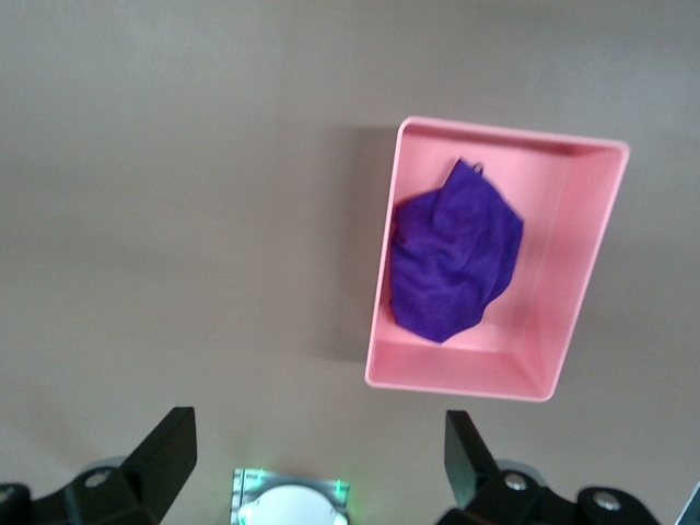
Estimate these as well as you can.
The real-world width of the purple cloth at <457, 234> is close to 0.200 meters.
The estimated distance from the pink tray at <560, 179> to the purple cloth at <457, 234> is 0.152 meters.
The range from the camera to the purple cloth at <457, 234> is 0.544 meters.
